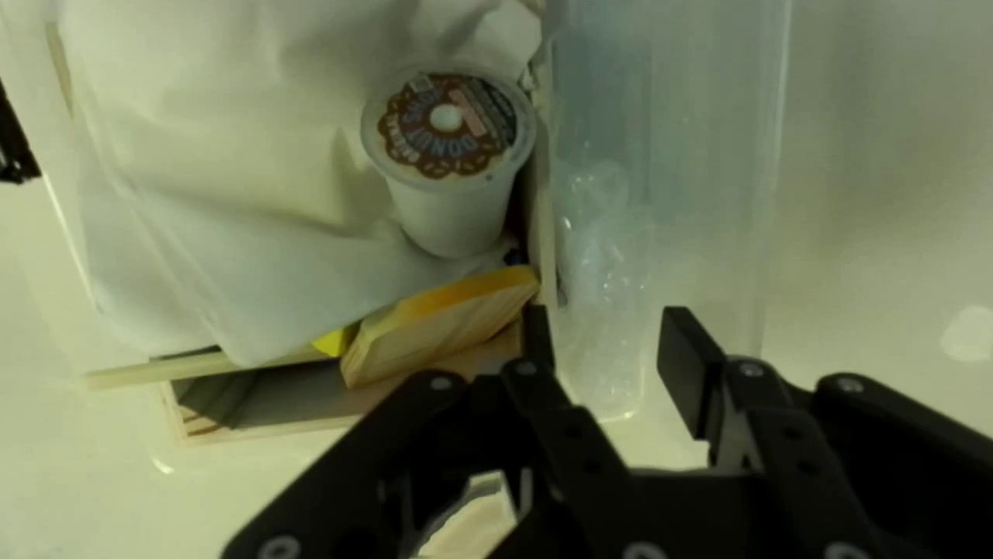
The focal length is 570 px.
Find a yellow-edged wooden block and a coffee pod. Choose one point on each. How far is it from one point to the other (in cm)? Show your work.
Yellow-edged wooden block: at (435, 318), depth ≈ 17.0 cm
Coffee pod: at (450, 154), depth ≈ 15.6 cm
Gap across the image ≈ 4.6 cm
Depth gap = 17.0 - 15.6 = 1.4 cm
Total distance = √(gap across the image² + depth gap²) = √(4.6² + 1.4²) = 4.8 cm
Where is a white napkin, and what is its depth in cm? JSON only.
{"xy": [209, 178], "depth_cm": 15.4}
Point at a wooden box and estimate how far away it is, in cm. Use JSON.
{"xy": [309, 400], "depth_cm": 20.0}
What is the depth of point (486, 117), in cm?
16.1
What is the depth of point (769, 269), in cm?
26.2
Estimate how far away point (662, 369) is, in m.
0.17
